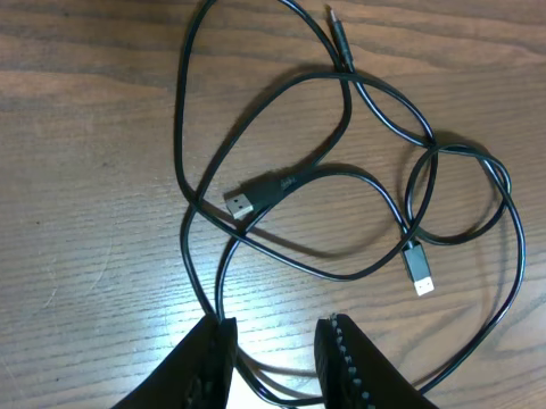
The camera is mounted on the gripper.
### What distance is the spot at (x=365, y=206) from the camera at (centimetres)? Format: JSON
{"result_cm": 25.1}

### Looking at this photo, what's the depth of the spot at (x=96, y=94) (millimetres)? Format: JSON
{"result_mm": 197}

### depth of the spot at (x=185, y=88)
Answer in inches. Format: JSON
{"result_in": 8.2}

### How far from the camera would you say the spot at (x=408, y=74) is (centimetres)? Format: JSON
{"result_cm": 24.5}

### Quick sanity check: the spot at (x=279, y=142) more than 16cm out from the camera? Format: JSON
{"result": true}

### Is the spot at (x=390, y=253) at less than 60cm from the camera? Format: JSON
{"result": true}

